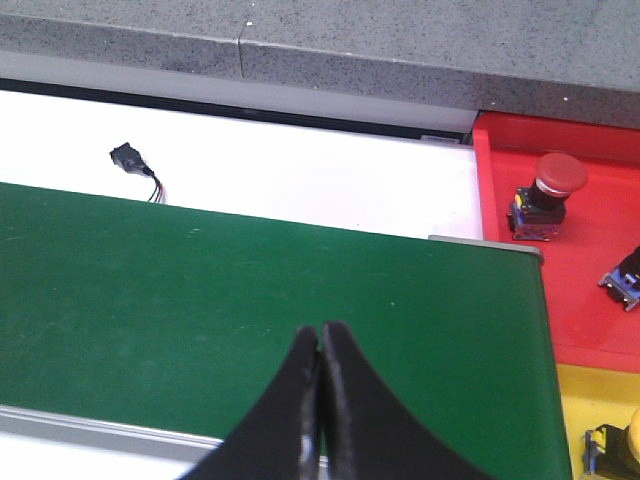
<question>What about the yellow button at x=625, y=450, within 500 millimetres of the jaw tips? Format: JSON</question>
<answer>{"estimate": true}</answer>
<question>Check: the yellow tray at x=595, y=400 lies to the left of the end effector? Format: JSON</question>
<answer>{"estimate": false}</answer>
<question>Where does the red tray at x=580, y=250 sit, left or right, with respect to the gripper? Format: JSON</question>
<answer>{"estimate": "right"}</answer>
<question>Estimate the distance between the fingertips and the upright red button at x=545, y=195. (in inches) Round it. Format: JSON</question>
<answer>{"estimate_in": 12}</answer>
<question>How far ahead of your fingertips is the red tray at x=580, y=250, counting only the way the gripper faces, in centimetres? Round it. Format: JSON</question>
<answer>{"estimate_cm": 28}</answer>
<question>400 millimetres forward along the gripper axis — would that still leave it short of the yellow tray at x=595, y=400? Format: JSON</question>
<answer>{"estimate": false}</answer>
